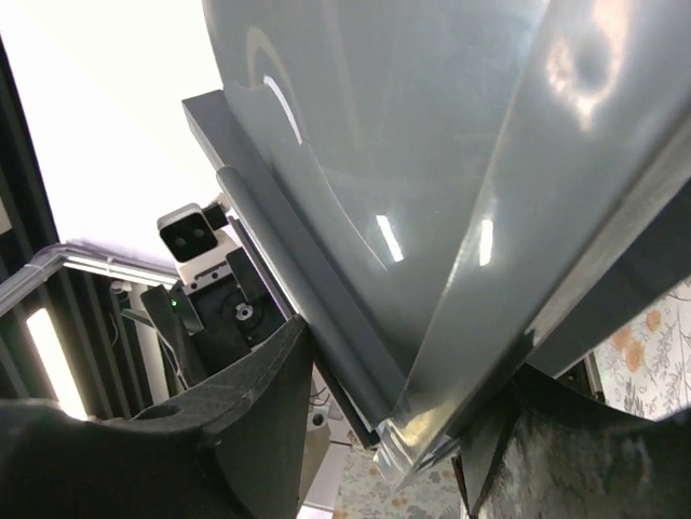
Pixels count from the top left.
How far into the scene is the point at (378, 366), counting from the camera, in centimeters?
12.5

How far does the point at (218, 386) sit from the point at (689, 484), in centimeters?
7.4

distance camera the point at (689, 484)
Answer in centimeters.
3.1

